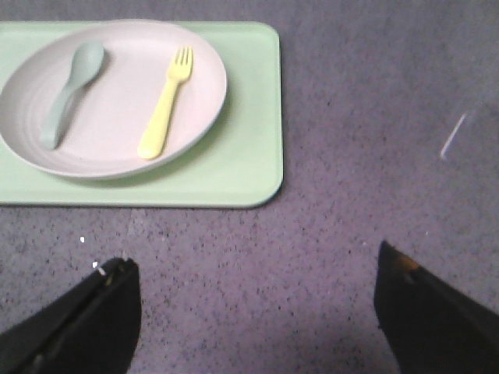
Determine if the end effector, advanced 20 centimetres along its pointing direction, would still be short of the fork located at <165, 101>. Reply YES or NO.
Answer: YES
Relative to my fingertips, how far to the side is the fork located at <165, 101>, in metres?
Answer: Should be 0.089 metres left.
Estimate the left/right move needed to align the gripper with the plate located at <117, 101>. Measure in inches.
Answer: It's 5.6 inches left.
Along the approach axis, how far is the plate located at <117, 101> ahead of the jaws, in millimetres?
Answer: Still 308 millimetres.
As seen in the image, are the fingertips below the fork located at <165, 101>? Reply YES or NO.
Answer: YES.
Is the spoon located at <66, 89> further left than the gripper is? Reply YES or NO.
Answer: YES
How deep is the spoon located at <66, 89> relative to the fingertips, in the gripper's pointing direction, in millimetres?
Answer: Approximately 306 millimetres.
